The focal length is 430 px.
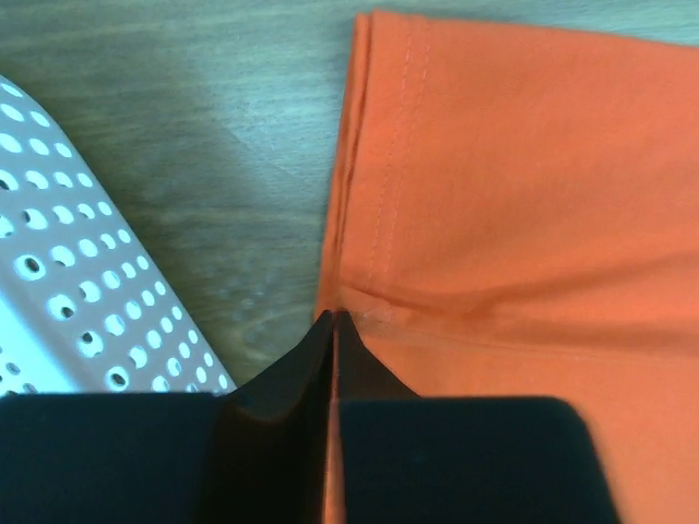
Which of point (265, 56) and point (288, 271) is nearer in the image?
point (265, 56)

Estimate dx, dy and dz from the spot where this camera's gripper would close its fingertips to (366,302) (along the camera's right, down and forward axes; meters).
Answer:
(0.011, -0.002, 0.020)

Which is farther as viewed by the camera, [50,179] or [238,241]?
[238,241]

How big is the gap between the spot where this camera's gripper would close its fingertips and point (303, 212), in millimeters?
42

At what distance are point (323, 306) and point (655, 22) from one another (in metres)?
0.147

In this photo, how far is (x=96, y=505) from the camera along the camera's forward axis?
0.032m

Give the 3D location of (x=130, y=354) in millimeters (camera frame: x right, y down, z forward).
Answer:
(-61, 24, 117)

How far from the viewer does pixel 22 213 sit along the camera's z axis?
4.17 inches

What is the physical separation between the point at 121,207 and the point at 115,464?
0.512 ft

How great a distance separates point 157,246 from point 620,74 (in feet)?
0.579

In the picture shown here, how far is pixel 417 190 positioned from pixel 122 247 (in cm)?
10.3

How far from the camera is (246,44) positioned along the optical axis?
144 millimetres

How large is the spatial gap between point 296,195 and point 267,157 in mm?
17

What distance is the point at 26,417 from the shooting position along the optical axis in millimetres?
33

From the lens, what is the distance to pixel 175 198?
16.5cm

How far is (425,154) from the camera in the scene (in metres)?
0.148

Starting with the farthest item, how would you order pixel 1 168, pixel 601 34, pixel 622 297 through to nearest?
pixel 622 297
pixel 601 34
pixel 1 168

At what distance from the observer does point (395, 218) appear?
157 mm

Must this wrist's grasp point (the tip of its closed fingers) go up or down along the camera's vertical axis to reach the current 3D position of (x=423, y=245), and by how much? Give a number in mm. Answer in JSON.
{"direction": "up", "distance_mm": 25}

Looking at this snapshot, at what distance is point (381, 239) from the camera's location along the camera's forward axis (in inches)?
6.27

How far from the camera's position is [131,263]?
14.4 centimetres

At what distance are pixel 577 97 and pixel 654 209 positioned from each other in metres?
0.049

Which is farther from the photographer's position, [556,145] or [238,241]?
[238,241]

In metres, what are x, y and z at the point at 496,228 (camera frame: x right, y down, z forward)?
(0.052, -0.014, 0.154)

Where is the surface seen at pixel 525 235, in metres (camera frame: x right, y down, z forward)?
(0.063, -0.012, 0.155)

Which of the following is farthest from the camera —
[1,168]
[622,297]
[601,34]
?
[622,297]

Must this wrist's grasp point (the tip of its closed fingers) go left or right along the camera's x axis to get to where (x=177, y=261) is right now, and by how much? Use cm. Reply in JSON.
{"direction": "left", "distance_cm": 6.6}
